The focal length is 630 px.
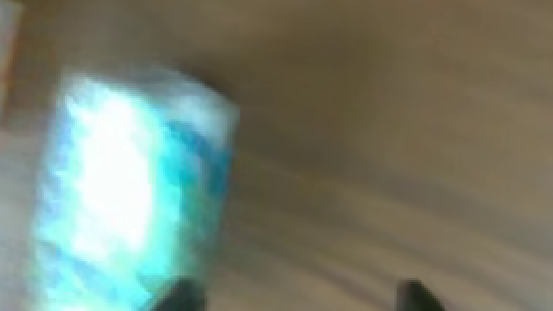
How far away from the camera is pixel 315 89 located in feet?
0.678

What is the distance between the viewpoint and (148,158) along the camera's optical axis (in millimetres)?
181

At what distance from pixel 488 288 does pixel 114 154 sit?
12.5 cm

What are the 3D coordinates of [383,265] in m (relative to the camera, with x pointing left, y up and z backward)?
(-0.035, -0.036, -0.210)

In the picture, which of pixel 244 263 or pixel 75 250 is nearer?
pixel 75 250

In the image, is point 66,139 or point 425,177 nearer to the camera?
point 425,177

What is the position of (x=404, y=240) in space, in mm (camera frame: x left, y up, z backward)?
(-42, -28, -208)

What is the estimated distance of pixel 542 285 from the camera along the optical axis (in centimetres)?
20.2

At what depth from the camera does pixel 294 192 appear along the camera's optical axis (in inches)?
8.37

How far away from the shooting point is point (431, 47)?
0.198 metres

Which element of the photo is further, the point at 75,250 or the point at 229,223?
the point at 229,223

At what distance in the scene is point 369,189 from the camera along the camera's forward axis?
0.208 metres

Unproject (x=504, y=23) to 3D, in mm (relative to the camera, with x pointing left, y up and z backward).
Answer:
(-73, 42, -193)

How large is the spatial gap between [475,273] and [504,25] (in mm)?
80

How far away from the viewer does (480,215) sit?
20.2 centimetres

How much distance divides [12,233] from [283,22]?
12.5cm

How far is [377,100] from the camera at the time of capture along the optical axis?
203 millimetres

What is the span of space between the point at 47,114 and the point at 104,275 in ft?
0.231

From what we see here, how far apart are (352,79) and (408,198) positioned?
43 mm

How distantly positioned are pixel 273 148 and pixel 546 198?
0.089m

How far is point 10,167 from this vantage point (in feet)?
0.755
